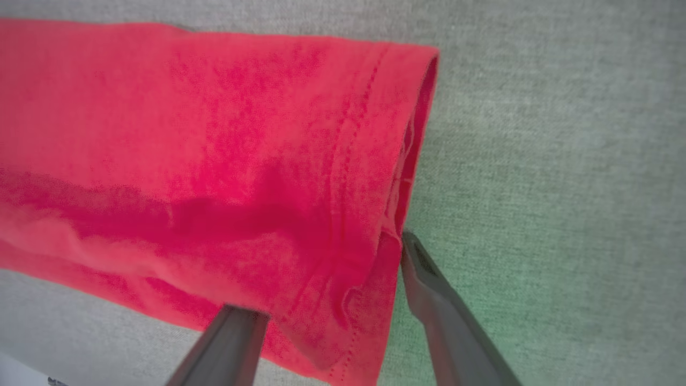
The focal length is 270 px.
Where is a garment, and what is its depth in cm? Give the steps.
Position in the image: (214, 161)
Edges: (191, 328), (219, 33)
Span in pixels = √((219 − 191)² + (328 − 33)²) = 296 px
Real span ≈ 11.8 cm
Depth = focal length × real span ÷ span in pixels = 270 × 11.8 ÷ 296 = 10.8 cm
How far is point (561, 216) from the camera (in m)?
0.087
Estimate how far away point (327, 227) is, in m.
0.089
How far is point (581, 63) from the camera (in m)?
0.080
